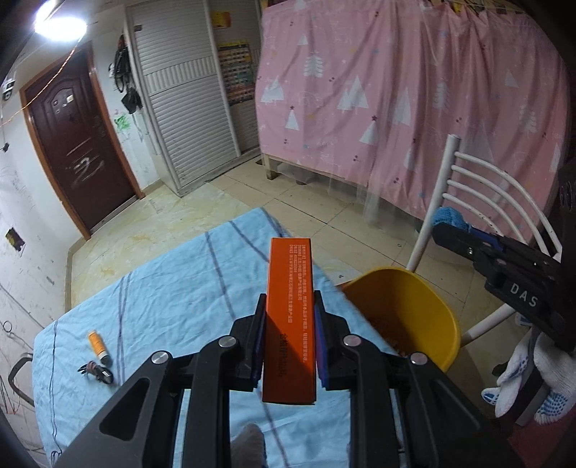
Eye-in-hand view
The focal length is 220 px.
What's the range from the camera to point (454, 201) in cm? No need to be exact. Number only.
39
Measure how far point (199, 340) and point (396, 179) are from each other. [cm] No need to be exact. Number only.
117
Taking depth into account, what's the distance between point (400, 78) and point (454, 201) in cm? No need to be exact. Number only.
86
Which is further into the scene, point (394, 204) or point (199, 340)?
point (394, 204)
